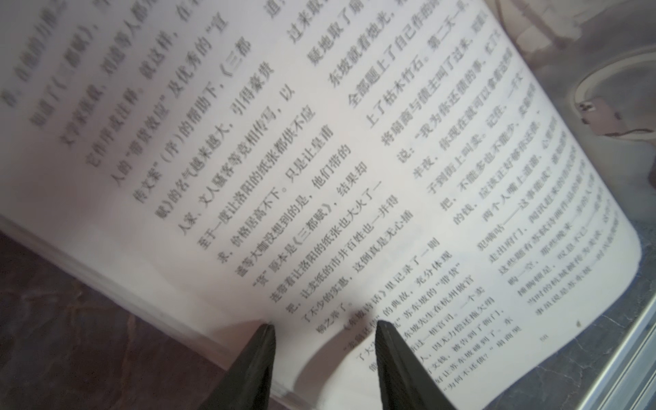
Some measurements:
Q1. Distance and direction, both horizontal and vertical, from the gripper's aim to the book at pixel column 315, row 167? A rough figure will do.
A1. 0.00 m to the left, 0.06 m up

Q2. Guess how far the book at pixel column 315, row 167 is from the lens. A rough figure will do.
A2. Around 0.08 m

